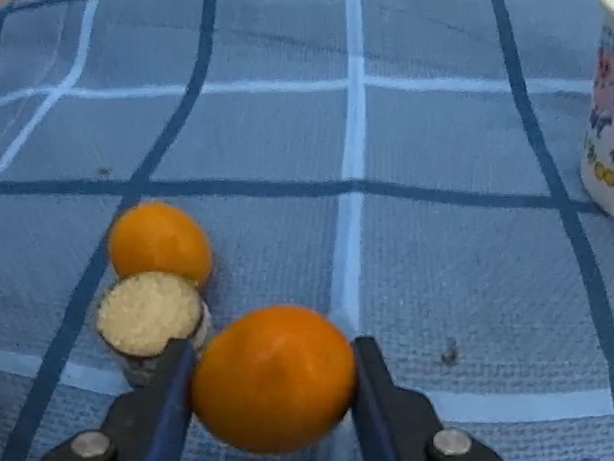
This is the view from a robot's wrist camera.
* **the cloth at (367, 136) depth (from camera):** 10 inches
* **the orange at (274, 379) depth value:** 4 inches
